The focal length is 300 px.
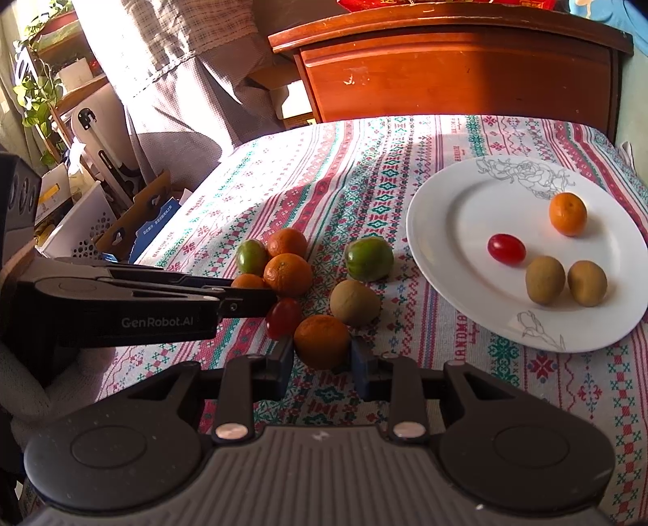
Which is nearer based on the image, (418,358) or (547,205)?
(418,358)

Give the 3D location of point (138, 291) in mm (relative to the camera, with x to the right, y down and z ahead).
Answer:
(-78, 9, 113)

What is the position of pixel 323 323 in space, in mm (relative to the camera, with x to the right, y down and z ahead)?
(2, 24, 143)

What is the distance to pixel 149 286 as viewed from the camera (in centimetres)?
13.0

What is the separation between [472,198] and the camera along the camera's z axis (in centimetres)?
22.1

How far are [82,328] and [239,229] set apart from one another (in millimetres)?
215

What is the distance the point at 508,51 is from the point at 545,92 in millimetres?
69

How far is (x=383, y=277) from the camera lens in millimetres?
200

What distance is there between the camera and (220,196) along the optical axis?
0.360 m

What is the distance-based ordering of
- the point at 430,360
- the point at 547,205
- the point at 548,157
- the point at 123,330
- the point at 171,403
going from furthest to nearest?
the point at 548,157, the point at 547,205, the point at 430,360, the point at 123,330, the point at 171,403

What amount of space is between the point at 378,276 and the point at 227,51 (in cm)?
56.8

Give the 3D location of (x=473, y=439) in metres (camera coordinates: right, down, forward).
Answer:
(0.032, 0.035, 0.049)

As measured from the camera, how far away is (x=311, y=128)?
388mm

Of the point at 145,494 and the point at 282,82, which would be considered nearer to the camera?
the point at 145,494

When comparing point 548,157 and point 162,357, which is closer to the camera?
point 162,357

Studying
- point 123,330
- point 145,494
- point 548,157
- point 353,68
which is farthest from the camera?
point 353,68

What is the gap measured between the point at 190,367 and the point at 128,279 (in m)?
0.119

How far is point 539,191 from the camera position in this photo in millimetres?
206

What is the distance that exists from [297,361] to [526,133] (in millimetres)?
349

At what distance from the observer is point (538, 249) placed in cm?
17.0

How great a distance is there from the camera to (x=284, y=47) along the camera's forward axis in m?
0.327

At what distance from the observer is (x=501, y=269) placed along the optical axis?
0.557ft

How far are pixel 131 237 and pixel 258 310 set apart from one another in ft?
1.716
